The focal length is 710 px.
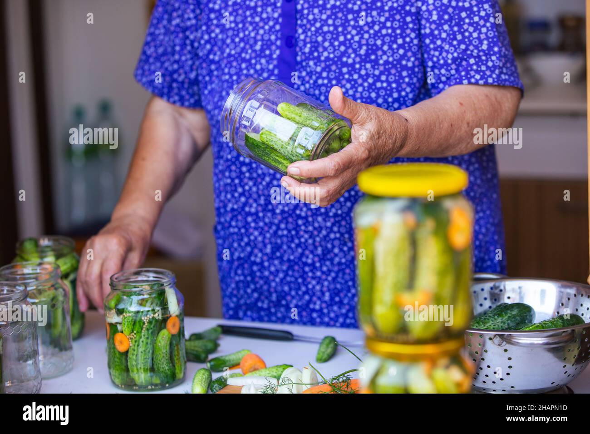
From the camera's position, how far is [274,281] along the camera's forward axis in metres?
1.46

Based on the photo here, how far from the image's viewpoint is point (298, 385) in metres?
1.02

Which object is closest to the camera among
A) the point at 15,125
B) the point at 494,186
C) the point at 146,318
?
the point at 146,318

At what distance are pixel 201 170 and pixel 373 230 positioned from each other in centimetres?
253

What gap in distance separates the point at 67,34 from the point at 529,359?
8.74ft

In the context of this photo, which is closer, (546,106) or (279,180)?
(279,180)

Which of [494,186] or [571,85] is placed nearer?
[494,186]

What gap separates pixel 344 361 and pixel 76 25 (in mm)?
2394

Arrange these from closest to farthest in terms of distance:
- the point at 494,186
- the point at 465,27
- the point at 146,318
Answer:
the point at 146,318 < the point at 465,27 < the point at 494,186

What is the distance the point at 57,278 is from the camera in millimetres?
1200

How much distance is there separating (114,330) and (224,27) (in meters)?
0.66

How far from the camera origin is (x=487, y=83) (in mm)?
1220

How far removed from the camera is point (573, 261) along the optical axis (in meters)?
2.80

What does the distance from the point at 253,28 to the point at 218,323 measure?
1.91 feet

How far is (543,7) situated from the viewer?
3270 millimetres

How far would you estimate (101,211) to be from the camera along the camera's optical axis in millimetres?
3150

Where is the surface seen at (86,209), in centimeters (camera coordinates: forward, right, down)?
(312, -92, -3)

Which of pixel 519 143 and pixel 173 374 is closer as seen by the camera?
pixel 173 374

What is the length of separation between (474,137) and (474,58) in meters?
0.14

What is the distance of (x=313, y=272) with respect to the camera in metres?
1.42

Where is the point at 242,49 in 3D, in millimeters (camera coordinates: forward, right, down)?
(1384, -103, -326)

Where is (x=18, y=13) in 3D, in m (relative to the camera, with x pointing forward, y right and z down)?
(2.77, -1.08, -0.79)

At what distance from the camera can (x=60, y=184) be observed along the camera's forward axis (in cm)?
306
